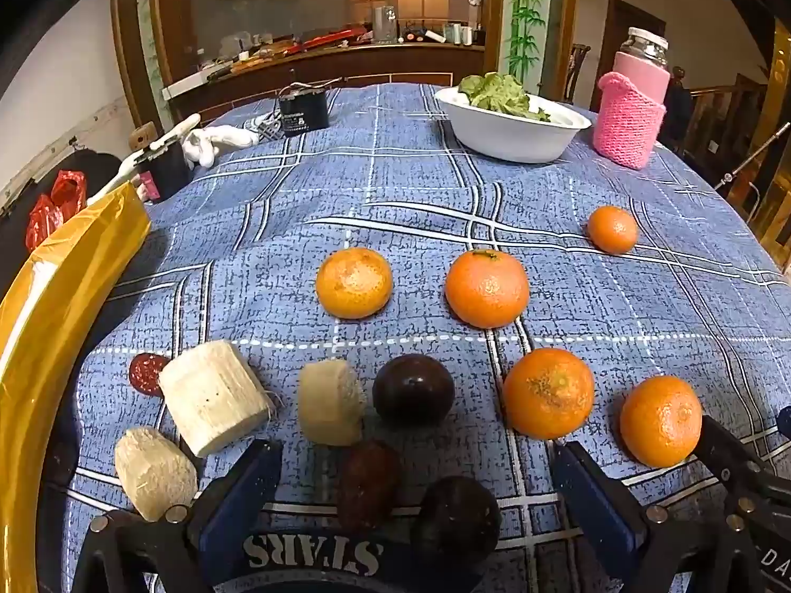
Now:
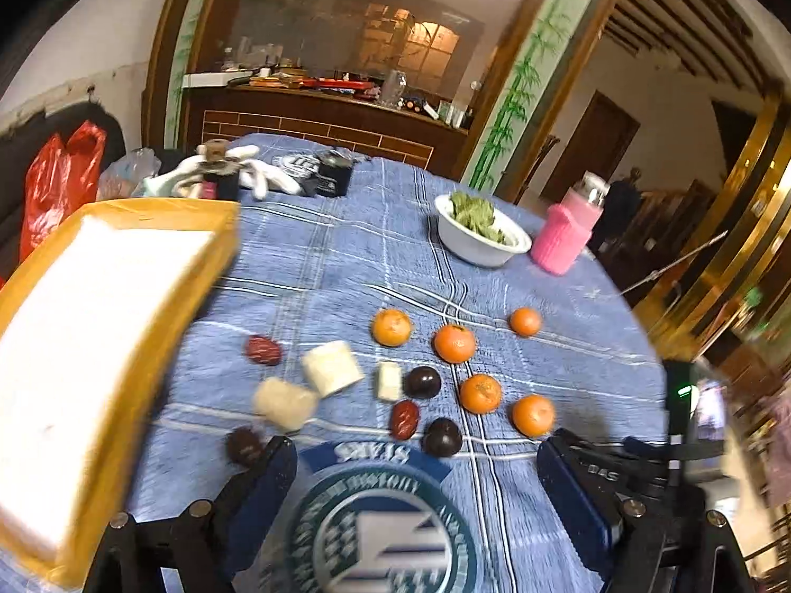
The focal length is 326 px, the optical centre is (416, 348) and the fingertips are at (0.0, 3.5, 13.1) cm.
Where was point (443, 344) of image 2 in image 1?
[459, 293]
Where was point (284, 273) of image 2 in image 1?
[216, 244]
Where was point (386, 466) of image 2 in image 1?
[334, 581]
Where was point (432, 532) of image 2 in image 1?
out of view
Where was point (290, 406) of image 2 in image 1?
[133, 486]
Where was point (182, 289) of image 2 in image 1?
[35, 326]
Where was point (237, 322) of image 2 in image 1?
[126, 340]
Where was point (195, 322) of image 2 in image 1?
[88, 354]
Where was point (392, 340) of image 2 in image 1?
[350, 307]
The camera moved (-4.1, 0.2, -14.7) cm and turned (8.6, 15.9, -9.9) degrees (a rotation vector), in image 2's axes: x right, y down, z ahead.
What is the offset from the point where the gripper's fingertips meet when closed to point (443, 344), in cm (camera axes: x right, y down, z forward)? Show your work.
Same point in image 1: (459, 293)
Lens distortion: small
Corrected for the turn = (459, 293) rotated by (-8.6, -15.9, 9.9) degrees = (373, 343)
Parallax in x = 373 - 443 = -70 px
Pixels from centre = 373 - 416 = -43 px
Depth = (focal length * move right - pixels from centre * move ahead) / parallax = (326 * (-4.1) - (-43) * (-14.7)) / (-70) = (-1336.6 - 632.1) / (-70) = -1968.7 / (-70) = 28.1 cm
Right of the camera = (x - centre x) * depth / focal length = (443 - 416) * 28.1 / 326 = 2.3 cm
Down from the camera = (y - centre y) * depth / focal length = (344 - 348) * 28.1 / 326 = -0.3 cm
From the fingertips = (right, down, depth) - fingertips = (2.3, -0.3, 28.1) - (0.0, 3.5, 13.1) = (2.3, -3.8, 15.0) cm
Would the fingertips close on that exact spot? no
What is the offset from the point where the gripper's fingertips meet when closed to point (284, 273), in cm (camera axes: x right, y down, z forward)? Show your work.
Same point in image 1: (216, 244)
Lens distortion: too large to triangulate
Estimated depth: about 29.8 cm
Right of the camera: about -13.1 cm
Down from the camera: about -7.4 cm
From the fingertips = (right, down, depth) - fingertips = (-13.1, -7.4, 29.8) - (0.0, 3.5, 13.1) = (-13.1, -10.9, 16.7) cm
Would the fingertips close on that exact spot? no
